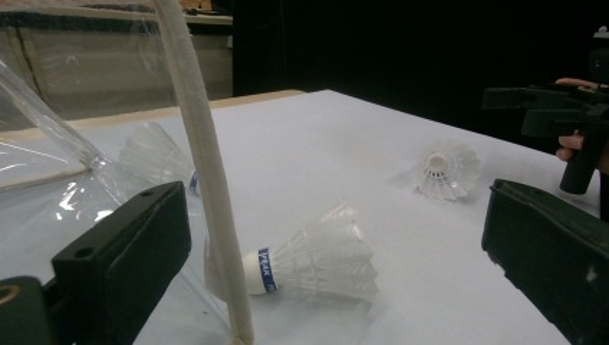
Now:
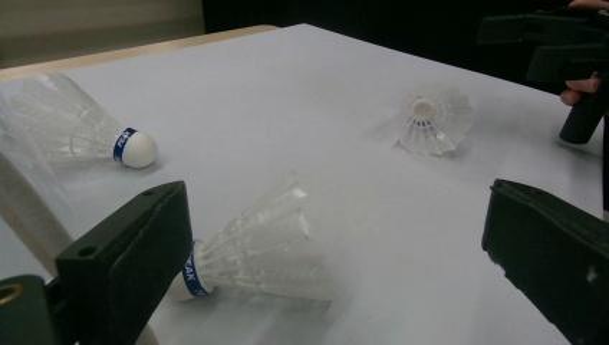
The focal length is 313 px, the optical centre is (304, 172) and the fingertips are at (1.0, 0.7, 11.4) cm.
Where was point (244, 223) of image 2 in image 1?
[308, 233]
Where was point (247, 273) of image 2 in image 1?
[311, 271]
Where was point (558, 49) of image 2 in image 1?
[544, 112]
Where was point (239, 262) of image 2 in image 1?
[305, 261]
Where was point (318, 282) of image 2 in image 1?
[366, 278]
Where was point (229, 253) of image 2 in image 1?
[297, 255]
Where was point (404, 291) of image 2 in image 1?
[430, 301]
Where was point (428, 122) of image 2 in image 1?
[442, 173]
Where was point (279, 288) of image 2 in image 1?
[335, 284]
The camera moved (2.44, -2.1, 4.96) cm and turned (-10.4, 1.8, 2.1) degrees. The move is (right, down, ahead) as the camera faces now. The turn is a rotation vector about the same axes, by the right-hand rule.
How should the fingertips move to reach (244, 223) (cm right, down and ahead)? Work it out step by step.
Match in image 1: (308, 233)
Lens distortion: small
Corrected for the turn = (308, 233) rotated by (10.4, -1.8, -2.1) degrees = (299, 175)
Disparity in x = 299 - 244 = 55 px
Pixels from centre = 299 - 304 = -5 px
Depth = (focal length · move right - pixels from centre · move ahead) / disparity = (313 · 2.44 - (-5) · 4.96) / 55 = (763.72 - (-24.8)) / 55 = 788.52 / 55 = 14.3 cm
Right of the camera = (x - centre x) · depth / focal length = (244 - 304) · 14.3 / 313 = -2.7 cm
Down from the camera = (y - centre y) · depth / focal length = (223 - 172) · 14.3 / 313 = 2.3 cm
Offset = (right, down, depth) - fingertips = (-2.7, 2.3, 14.3) - (1.0, 0.7, 11.4) = (-3.7, 1.6, 2.9) cm
Between the fingers? no
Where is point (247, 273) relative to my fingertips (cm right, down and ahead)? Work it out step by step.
Match in image 1: (311, 271)
Lens distortion: small
Corrected for the turn = (311, 271) rotated by (10.4, -1.8, -2.1) degrees = (304, 211)
Disparity in y = 211 - 273 = -62 px
Pixels from centre = 211 - 172 = 39 px
Depth = (focal length · move down - pixels from centre · move ahead) / disparity = (313 · (-2.1) - 39 · 4.96) / (-62) = (-657.3 - 193.44) / (-62) = -850.74 / (-62) = 13.7 cm
Right of the camera = (x - centre x) · depth / focal length = (247 - 304) · 13.7 / 313 = -2.5 cm
Down from the camera = (y - centre y) · depth / focal length = (273 - 172) · 13.7 / 313 = 4.4 cm
Offset = (right, down, depth) - fingertips = (-2.5, 4.4, 13.7) - (1.0, 0.7, 11.4) = (-3.5, 3.7, 2.3) cm
Between the fingers? no
